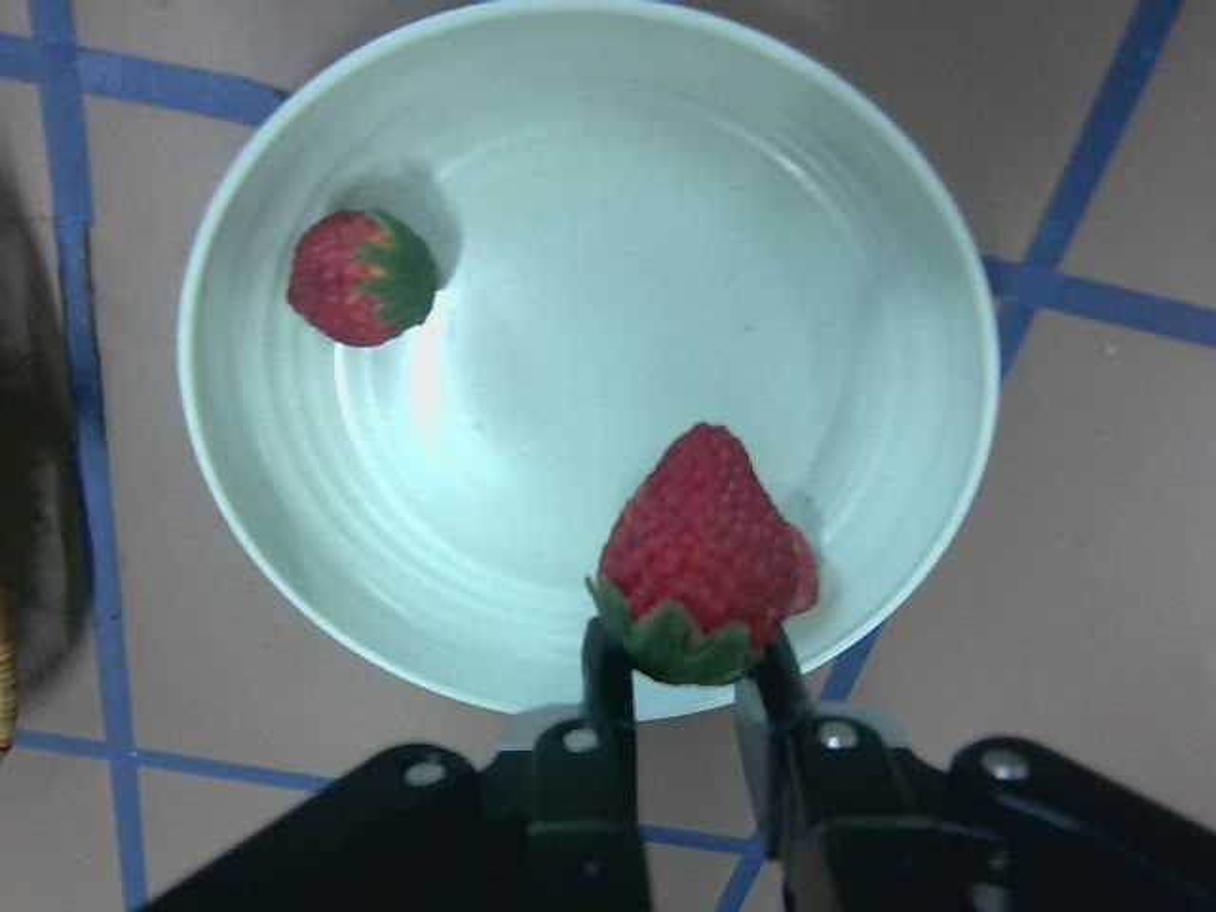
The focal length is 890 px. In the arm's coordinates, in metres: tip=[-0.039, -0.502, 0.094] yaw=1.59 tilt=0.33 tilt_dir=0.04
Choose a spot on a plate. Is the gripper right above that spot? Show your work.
Plate: pixel (681, 232)
Spot straight below the gripper: (667, 416)
Error right in the picture ≈ 0.003 m
Error up in the picture ≈ 0.050 m
Picture right, in the arm's axes = (cos(yaw), sin(yaw)) = (cos(1.59), sin(1.59)) = (-0.019, 1.000)
Picture up, in the arm's axes = (-sin(yaw), cos(yaw)) = (-1.000, -0.019)
Move = error right · picture right + error up · picture up = 0.003 · (-0.019, 1.000) + 0.050 · (-1.000, -0.019) = (-0.050, 0.002) m
New position = tip + move = (-0.039, -0.502) + (-0.050, 0.002) = (-0.089, -0.500) m
Distance to move = √((-0.050)² + 0.002²) = 0.050 m
Lined up (within 0.02 m)? 0.050 ≥ 0.02, so no
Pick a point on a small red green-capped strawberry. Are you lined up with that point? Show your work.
Small red green-capped strawberry: pixel (365, 276)
Spot straight below the gripper: (667, 416)
Error right in the picture ≈ -0.067 m
Error up in the picture ≈ 0.049 m
Picture right, in the arm's axes = (cos(yaw), sin(yaw)) = (cos(1.59), sin(1.59)) = (-0.019, 1.000)
Picture up, in the arm's axes = (-sin(yaw), cos(yaw)) = (-1.000, -0.019)
Move = error right · picture right + error up · picture up = -0.067 · (-0.019, 1.000) + 0.049 · (-1.000, -0.019) = (-0.048, -0.068) m
New position = tip + move = (-0.039, -0.502) + (-0.048, -0.068) = (-0.087, -0.570) m
Distance to move = √((-0.048)² + (-0.068)²) = 0.083 m
Lined up (within 0.02 m)? 0.083 ≥ 0.02, so no
